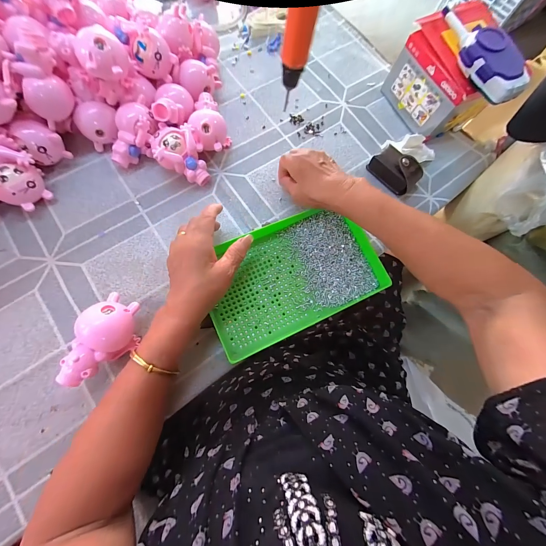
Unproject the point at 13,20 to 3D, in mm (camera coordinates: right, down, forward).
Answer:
(-310, -301, 287)

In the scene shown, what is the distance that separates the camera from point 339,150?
43.2cm

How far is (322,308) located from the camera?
13.84 inches

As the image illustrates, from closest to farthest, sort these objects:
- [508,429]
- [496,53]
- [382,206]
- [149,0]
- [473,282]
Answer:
[508,429] < [473,282] < [382,206] < [496,53] < [149,0]

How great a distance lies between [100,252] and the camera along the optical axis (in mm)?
348

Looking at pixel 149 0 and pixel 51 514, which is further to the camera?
pixel 149 0

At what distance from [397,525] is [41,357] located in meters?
0.391

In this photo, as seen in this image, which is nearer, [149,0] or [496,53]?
[496,53]

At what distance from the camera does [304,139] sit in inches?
16.97

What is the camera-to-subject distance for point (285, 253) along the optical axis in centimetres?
36.5

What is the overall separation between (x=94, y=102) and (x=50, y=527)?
1.524 ft

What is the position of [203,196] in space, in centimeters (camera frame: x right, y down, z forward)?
(-10.9, -12.0, 38.6)

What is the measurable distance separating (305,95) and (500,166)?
1.137ft

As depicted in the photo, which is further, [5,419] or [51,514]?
[5,419]

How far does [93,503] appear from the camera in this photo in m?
0.210

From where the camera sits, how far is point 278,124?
17.09 inches

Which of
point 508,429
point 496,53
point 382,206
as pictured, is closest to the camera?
point 508,429

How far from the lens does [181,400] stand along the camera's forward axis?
0.303 m

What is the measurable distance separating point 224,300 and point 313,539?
240 mm

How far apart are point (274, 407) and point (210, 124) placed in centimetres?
38.5

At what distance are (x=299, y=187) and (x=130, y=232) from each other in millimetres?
251

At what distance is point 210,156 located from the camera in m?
0.408

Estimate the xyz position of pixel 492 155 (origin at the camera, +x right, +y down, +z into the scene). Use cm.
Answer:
(38.0, -20.4, 43.5)
